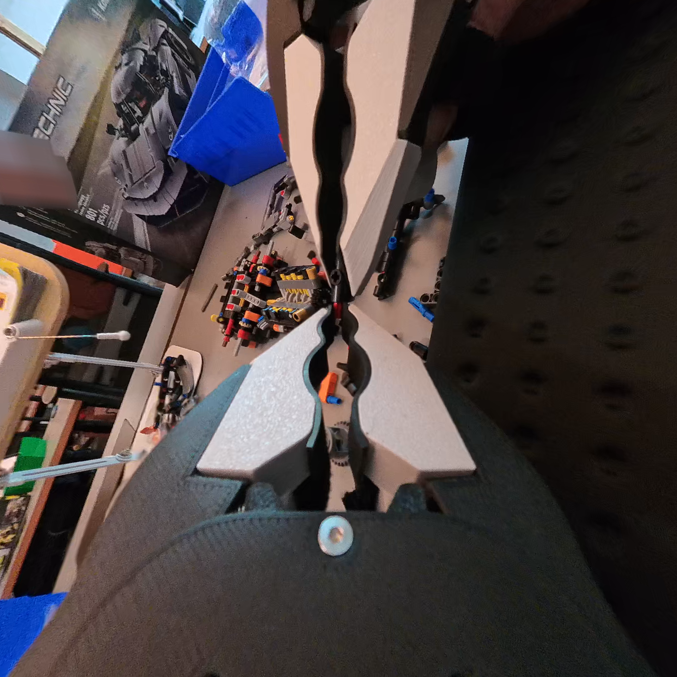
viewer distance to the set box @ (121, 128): 44.4 centimetres
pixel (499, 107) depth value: 16.1 centimetres
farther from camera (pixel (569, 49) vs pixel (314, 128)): pixel (569, 49)
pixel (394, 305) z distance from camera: 19.9 centimetres
